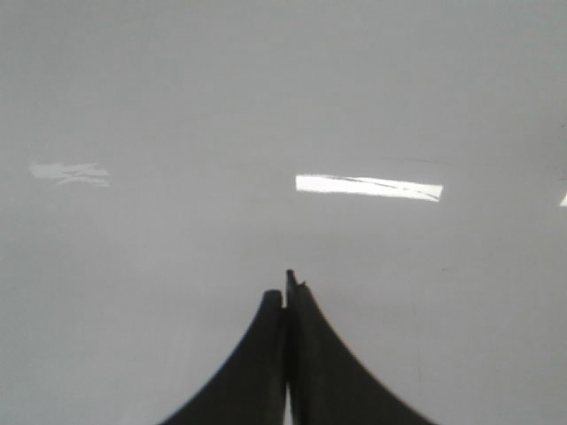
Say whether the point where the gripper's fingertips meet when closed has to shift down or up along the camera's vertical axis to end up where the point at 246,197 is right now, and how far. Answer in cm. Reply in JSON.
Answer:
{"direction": "up", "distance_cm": 3.7}

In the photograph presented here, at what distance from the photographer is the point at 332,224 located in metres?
0.405

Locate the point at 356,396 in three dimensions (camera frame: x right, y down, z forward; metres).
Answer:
(0.012, 0.030, 0.068)

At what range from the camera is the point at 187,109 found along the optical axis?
0.424 metres

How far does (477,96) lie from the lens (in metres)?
0.393

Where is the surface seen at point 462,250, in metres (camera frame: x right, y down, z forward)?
(0.162, 0.043, 0.391)

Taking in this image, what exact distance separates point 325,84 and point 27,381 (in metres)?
0.414

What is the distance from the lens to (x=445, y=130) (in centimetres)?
39.6

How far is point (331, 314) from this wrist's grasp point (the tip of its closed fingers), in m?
0.299

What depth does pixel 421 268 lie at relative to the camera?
1.295 ft

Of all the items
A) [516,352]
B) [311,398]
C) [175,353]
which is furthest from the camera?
[175,353]

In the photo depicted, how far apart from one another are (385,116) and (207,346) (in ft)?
0.898

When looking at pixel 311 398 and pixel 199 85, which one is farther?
pixel 199 85

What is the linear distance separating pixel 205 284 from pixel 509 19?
0.368 meters

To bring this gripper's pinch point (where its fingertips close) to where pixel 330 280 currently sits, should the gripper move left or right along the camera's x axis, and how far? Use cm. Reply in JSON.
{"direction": "right", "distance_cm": 4.3}

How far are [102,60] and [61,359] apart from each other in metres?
0.298

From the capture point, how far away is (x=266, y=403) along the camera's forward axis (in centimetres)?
6.7

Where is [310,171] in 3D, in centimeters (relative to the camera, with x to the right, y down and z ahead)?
(2.8, -2.9, 40.9)

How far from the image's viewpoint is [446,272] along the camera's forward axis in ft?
1.286

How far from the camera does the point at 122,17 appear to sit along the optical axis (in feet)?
1.427

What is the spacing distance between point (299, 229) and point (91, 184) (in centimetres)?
21.1

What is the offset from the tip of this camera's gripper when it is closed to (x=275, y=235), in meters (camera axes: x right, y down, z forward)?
(-0.007, -0.001, 0.295)

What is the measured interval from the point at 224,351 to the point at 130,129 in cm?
23.3

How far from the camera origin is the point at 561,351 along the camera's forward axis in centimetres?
37.6

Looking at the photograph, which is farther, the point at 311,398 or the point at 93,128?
the point at 93,128

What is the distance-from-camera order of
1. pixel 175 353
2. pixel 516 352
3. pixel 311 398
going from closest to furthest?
pixel 311 398
pixel 516 352
pixel 175 353

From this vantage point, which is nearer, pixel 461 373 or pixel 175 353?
pixel 461 373
